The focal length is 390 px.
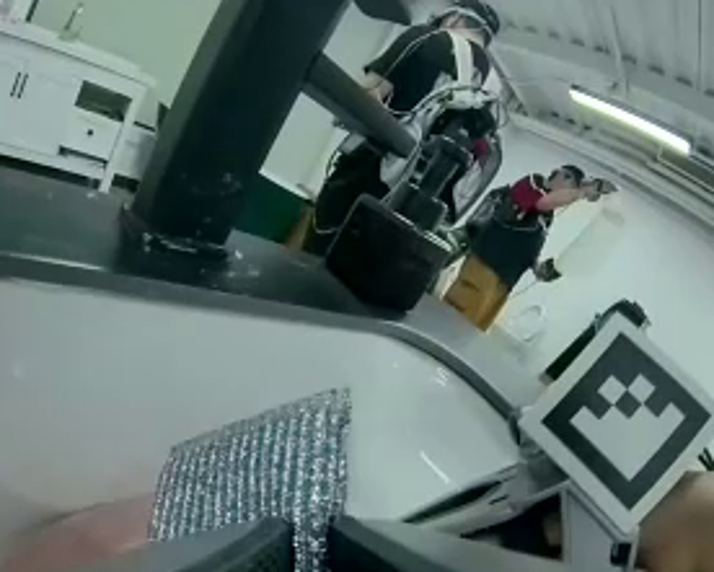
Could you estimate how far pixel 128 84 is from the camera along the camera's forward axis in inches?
70.11

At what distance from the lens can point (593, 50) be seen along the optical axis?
9.597 ft

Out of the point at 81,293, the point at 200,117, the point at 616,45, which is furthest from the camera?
the point at 616,45

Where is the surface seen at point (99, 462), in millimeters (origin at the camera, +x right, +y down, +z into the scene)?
(-123, 83, 150)

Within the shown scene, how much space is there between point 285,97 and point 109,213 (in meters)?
0.107

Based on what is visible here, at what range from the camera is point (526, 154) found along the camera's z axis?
446.0 centimetres

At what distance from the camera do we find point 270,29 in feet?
0.511

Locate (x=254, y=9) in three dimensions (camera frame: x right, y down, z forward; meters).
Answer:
(-0.040, -0.120, 0.149)

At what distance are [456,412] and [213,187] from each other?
241 mm

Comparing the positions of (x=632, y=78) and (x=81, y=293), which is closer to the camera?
(x=81, y=293)

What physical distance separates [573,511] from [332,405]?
0.109 metres

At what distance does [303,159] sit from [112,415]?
3.398m

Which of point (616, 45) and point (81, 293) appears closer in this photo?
point (81, 293)

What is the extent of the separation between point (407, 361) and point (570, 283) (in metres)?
4.318

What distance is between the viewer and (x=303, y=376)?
0.242 m

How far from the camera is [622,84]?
2766mm

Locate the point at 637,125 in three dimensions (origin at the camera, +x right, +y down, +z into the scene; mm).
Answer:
(2436, -1422, 3011)

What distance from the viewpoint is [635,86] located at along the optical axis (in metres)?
2.735

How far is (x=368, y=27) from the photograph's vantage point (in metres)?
3.063

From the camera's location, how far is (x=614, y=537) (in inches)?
4.89

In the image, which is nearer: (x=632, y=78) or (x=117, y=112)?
(x=117, y=112)

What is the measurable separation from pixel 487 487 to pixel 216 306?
178mm

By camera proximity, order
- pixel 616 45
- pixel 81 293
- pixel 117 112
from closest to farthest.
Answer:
pixel 81 293, pixel 117 112, pixel 616 45
